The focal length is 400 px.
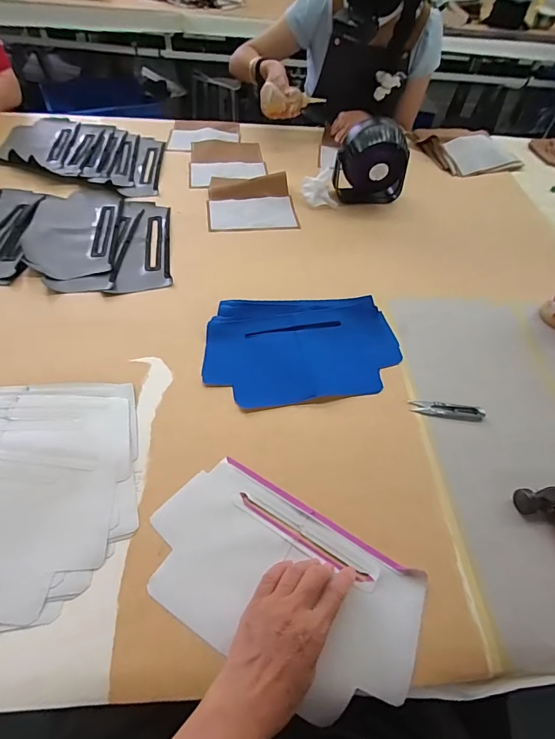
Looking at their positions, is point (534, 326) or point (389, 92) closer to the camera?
point (534, 326)

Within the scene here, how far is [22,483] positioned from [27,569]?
0.310 feet

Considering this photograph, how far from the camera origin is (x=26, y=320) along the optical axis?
0.624 m

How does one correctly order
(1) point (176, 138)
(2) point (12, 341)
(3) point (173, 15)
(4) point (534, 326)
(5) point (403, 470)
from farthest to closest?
(3) point (173, 15) → (1) point (176, 138) → (4) point (534, 326) → (2) point (12, 341) → (5) point (403, 470)

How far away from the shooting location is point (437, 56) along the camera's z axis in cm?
108.0

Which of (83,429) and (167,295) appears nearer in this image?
(83,429)

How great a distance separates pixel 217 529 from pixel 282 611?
0.121m

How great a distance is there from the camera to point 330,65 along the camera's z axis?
3.581ft

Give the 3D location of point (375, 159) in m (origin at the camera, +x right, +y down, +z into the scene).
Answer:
(0.203, -0.433, 0.816)

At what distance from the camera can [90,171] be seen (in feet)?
2.919

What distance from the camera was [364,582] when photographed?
1.350ft

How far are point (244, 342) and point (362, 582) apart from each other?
36.3cm

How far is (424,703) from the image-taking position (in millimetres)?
447

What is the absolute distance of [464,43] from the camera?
2126 millimetres

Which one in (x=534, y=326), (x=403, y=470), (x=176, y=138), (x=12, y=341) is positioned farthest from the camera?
(x=176, y=138)

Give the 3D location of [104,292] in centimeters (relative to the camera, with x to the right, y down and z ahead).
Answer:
(-29.4, -13.1, 67.2)

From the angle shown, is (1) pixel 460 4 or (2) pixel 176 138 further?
(1) pixel 460 4

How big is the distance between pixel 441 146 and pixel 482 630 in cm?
107.4

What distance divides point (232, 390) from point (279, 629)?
30.6cm

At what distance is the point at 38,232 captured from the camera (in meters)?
0.743

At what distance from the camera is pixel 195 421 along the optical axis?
532 mm

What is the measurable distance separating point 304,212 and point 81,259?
466 mm

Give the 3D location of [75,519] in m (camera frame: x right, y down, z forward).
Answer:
(-0.221, 0.164, 0.437)
